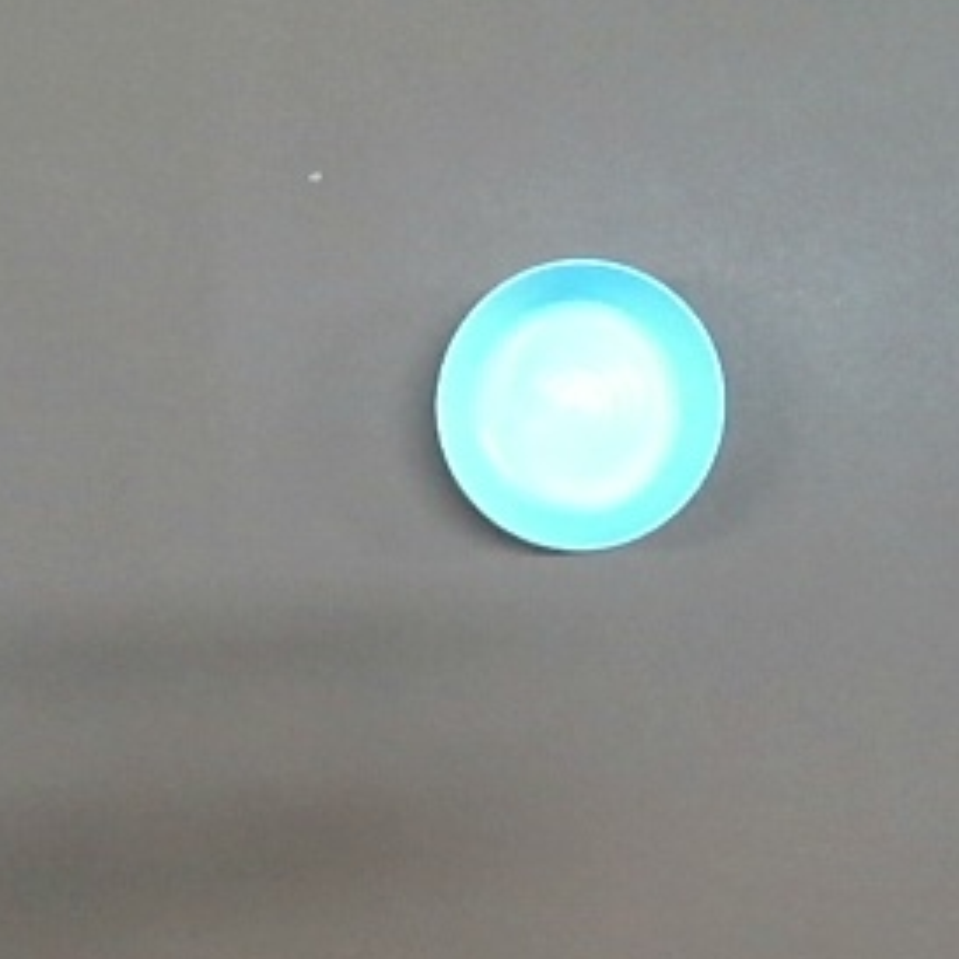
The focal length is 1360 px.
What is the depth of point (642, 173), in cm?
58.5
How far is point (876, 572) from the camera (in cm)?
60.7
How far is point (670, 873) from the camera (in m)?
0.63
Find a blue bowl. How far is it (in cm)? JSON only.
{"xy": [582, 390], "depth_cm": 59.4}
